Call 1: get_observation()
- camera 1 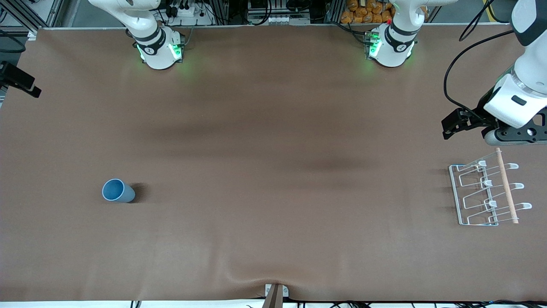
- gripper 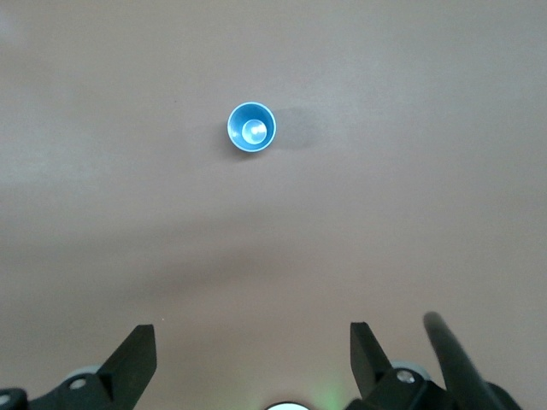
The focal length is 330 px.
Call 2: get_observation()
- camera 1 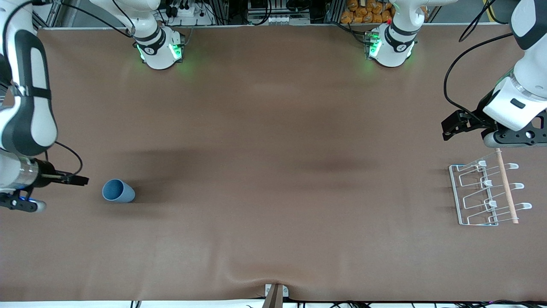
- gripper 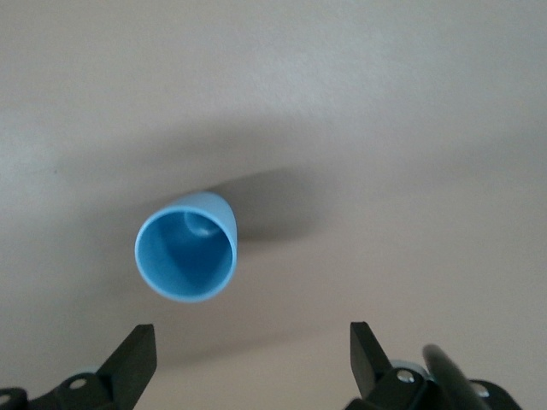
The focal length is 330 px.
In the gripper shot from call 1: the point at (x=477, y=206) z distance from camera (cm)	66.2
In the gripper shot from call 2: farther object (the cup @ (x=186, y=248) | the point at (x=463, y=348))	point at (x=463, y=348)
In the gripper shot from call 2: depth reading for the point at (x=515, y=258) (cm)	38.3
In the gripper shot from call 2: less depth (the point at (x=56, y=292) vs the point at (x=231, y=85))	point at (x=231, y=85)
